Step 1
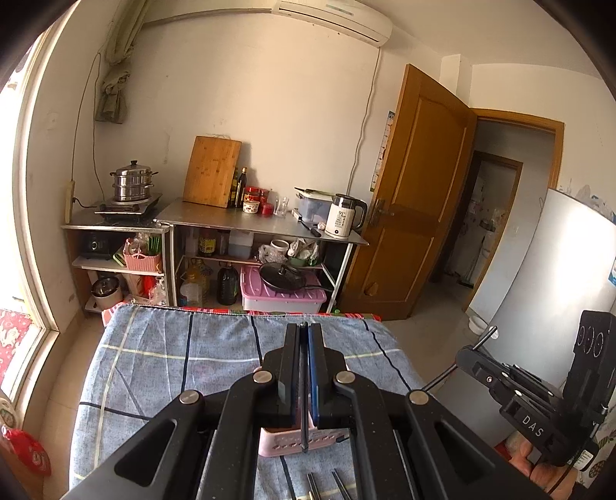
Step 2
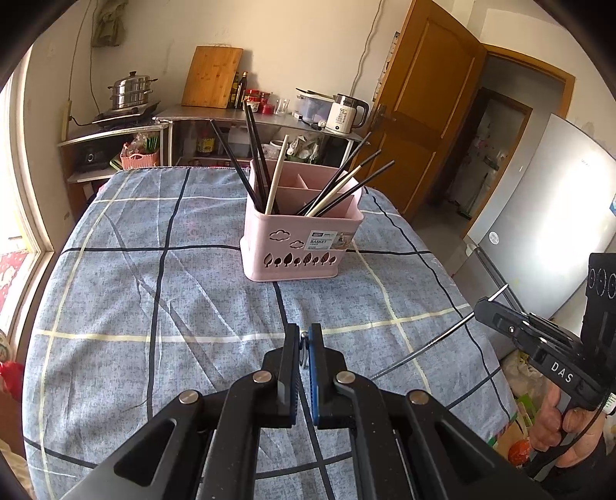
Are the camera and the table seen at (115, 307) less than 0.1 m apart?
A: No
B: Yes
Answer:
A
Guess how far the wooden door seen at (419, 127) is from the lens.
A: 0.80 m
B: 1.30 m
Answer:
B
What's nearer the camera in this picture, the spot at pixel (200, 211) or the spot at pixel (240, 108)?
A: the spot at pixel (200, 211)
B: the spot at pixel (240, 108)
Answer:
A
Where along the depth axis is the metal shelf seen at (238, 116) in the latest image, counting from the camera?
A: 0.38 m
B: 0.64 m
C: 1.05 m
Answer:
C
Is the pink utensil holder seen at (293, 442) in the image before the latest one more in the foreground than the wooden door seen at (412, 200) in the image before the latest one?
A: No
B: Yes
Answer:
B
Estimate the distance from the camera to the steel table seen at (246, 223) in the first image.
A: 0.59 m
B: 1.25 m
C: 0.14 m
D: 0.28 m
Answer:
B
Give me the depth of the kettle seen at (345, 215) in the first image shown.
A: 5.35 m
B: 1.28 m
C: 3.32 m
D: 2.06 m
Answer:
B
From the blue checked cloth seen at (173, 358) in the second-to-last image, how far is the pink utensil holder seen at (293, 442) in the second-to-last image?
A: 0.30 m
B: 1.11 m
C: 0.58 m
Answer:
A
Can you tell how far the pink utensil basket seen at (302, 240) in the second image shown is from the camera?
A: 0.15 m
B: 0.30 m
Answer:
B
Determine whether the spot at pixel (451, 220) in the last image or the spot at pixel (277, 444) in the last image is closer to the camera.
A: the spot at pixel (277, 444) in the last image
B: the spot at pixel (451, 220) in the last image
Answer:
A
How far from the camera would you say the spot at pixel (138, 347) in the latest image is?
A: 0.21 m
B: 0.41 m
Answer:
A
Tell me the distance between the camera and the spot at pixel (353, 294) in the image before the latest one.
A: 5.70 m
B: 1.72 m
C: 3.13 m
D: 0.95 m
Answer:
B
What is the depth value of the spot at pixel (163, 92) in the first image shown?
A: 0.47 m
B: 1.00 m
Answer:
B
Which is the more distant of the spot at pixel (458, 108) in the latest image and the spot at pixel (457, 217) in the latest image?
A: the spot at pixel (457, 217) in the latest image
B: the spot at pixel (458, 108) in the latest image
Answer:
A
